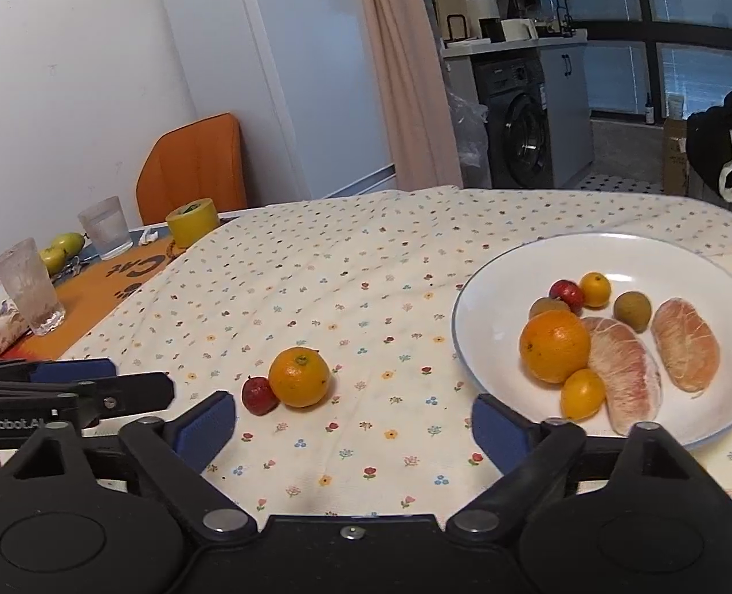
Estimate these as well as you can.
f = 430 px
Camera-to-yellow tape roll at (190, 223) range, in inches? Just the number.

23.3

Kindly provide the distance between the surface at (92, 316) and the white plate at (500, 284). I need it in inches. Just the number.

19.4

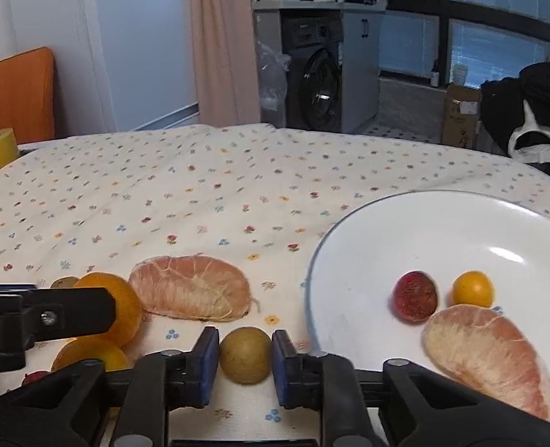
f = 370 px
Camera-to-small yellow-orange fruit at (472, 289) range, in inches? Just the number.

7.0

Kindly provide the distance between the red fruit at (415, 296) and the pomelo segment at (489, 362). I need it in inches. Just the number.

2.0

